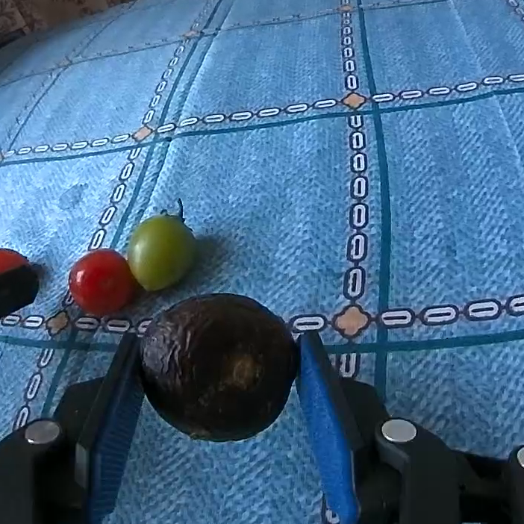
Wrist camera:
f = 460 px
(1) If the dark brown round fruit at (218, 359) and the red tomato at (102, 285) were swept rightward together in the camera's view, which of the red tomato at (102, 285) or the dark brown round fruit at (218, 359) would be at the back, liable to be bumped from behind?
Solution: the red tomato
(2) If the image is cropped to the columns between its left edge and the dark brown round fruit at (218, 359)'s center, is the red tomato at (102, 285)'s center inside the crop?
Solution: yes
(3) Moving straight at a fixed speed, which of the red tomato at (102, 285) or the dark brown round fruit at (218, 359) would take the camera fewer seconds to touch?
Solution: the dark brown round fruit
